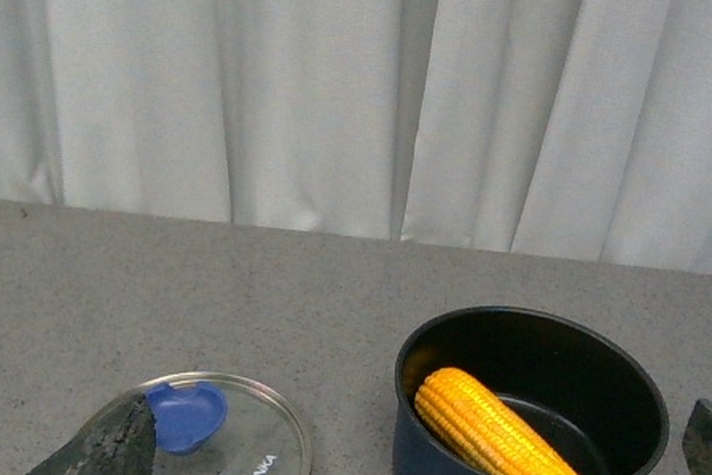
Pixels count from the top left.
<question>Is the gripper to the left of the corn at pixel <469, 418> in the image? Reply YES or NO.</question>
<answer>YES</answer>
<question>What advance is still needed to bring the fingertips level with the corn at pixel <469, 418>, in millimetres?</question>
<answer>About 244 mm</answer>
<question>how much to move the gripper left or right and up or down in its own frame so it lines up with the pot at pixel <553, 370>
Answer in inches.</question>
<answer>5.5 in to the right, 8.6 in down</answer>
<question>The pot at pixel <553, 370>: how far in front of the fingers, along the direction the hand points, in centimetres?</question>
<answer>About 31.1 cm</answer>
